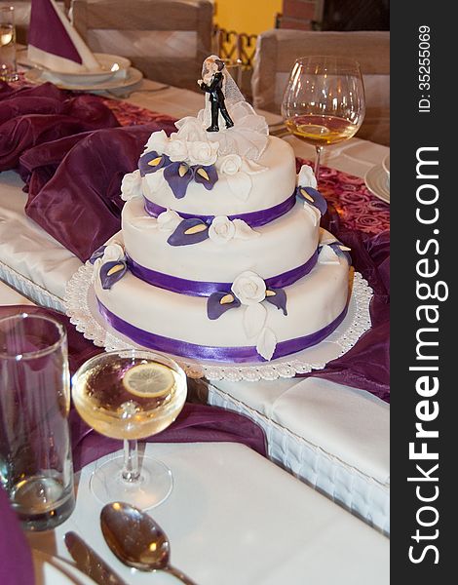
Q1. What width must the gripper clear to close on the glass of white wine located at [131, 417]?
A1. 0.10 metres wide.

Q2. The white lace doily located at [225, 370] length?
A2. My estimate is 0.35 metres.

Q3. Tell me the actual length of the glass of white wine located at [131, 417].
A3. I'd guess 0.16 metres.

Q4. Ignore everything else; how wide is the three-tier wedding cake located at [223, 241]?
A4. Around 0.29 metres, I'd say.

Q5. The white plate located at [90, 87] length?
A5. My estimate is 0.25 metres.

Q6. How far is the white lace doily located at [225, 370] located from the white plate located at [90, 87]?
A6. Around 1.23 metres.

